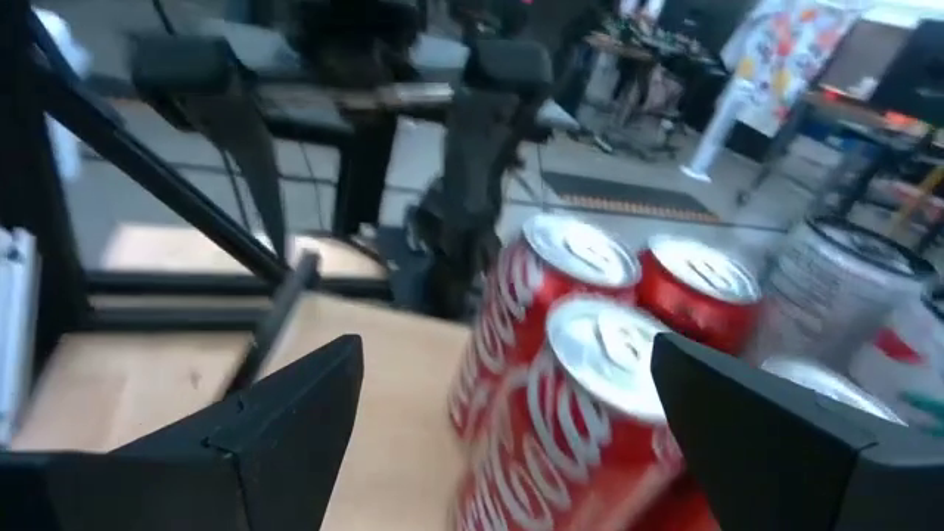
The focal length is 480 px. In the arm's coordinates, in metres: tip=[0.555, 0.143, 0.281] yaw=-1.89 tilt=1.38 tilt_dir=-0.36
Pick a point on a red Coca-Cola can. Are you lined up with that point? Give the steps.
Red Coca-Cola can: pixel (575, 465)
Spot straight below the gripper: below the image
Gap right in the image ≈ 0.029 m
Gap up in the image ≈ 0.000 m
Image right, in the arm's axes = (cos(yaw), sin(yaw)) = (cos(-1.89), sin(-1.89)) = (-0.314, -0.949)
Image up, in the arm's axes = (-sin(yaw), cos(yaw)) = (0.949, -0.314)
Move = gap right × image right + gap up × image up = 0.029 × (-0.314, -0.949) + 0.000 × (0.949, -0.314) = (-0.009, -0.028) m
Target = tip + move = (0.555, 0.143) + (-0.009, -0.028) = (0.546, 0.115) m
Length of the move = √((-0.009)² + (-0.028)²) = 0.029 m
Lined up (within 0.02 m)? 0.029 ≥ 0.02, so no
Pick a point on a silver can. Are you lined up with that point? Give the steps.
Silver can: pixel (844, 273)
Spot straight below the gripper: below the image
Gap right in the image ≈ 0.149 m
Gap up in the image ≈ 0.083 m
Image right, in the arm's axes = (cos(yaw), sin(yaw)) = (cos(-1.89), sin(-1.89)) = (-0.314, -0.949)
Image up, in the arm's axes = (-sin(yaw), cos(yaw)) = (0.949, -0.314)
Move = gap right × image right + gap up × image up = 0.149 × (-0.314, -0.949) + 0.083 × (0.949, -0.314) = (0.032, -0.167) m
Target = tip + move = (0.555, 0.143) + (0.032, -0.167) = (0.587, -0.024) m
Length of the move = √(0.032² + (-0.167)²) = 0.170 m
Lined up (within 0.02 m)? 0.170 ≥ 0.02, so no
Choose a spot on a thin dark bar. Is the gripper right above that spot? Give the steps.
Thin dark bar: pixel (303, 279)
Spot straight below the gripper: below the image
Gap right in the image ≈ -0.089 m
Gap up in the image ≈ 0.157 m
Image right, in the arm's axes = (cos(yaw), sin(yaw)) = (cos(-1.89), sin(-1.89)) = (-0.314, -0.949)
Image up, in the arm's axes = (-sin(yaw), cos(yaw)) = (0.949, -0.314)
Move = gap right × image right + gap up × image up = -0.089 × (-0.314, -0.949) + 0.157 × (0.949, -0.314) = (0.177, 0.035) m
Target = tip + move = (0.555, 0.143) + (0.177, 0.035) = (0.732, 0.178) m
Length of the move = √(0.177² + 0.035²) = 0.180 m
Lined up (within 0.02 m)? 0.180 ≥ 0.02, so no
